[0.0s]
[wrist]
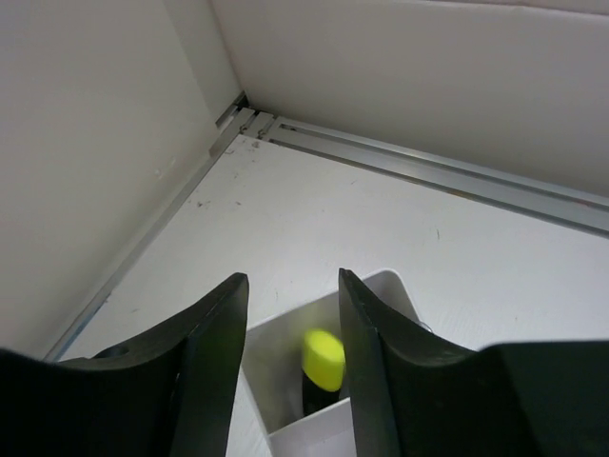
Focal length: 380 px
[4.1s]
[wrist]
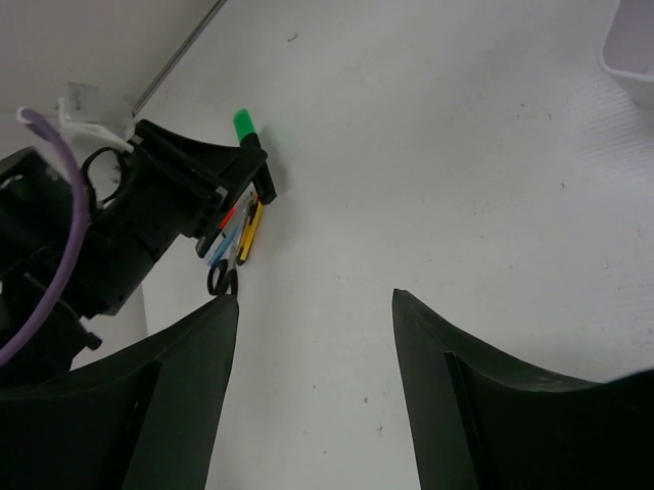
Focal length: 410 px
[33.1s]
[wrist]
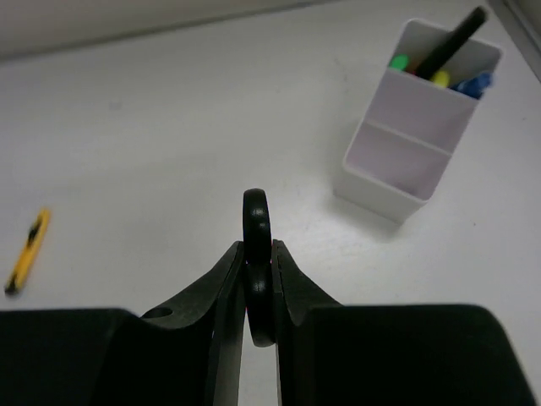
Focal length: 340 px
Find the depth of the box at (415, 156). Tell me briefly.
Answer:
Roughly 340 mm.
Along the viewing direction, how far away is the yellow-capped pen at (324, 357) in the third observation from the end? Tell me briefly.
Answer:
Maybe 201 mm.
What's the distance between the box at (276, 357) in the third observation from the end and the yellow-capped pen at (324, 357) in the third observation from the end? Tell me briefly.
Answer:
roughly 27 mm
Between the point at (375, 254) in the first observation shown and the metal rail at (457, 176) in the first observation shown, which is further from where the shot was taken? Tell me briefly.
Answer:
The metal rail at (457, 176) in the first observation shown, by depth.
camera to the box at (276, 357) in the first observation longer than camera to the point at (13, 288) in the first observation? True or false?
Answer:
False.
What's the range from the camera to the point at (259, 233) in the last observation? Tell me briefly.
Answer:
Estimated at 117 mm.
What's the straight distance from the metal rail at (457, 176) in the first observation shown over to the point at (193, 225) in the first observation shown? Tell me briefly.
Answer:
About 293 mm apart.
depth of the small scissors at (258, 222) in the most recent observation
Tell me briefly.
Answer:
About 118 mm from the camera.
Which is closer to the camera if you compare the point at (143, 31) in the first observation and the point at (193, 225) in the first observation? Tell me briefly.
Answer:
The point at (143, 31) in the first observation is nearer the lens.
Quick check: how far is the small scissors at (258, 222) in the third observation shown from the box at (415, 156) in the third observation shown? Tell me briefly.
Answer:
approx 274 mm
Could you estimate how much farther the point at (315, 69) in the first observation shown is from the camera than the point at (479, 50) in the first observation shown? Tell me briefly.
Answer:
104 mm more distance.
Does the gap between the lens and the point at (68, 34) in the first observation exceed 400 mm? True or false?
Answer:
False.
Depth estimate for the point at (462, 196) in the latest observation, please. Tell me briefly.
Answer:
It's roughly 400 mm from the lens.
